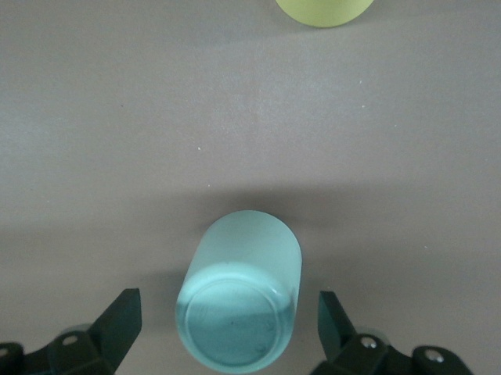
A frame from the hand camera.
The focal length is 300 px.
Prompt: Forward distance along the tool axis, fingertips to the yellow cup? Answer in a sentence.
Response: Counting only the direction the gripper points, the yellow cup is ahead of the jaw tips by 1.5 in.

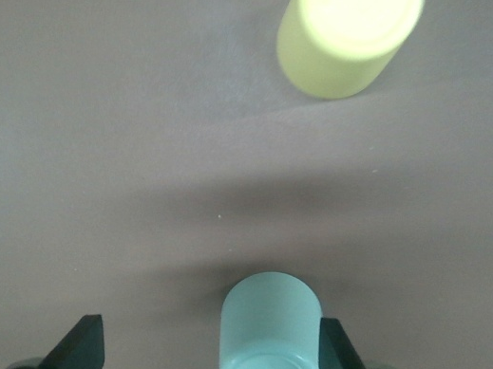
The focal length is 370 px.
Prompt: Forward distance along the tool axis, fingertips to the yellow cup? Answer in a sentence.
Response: Counting only the direction the gripper points, the yellow cup is ahead of the jaw tips by 0.7 in.

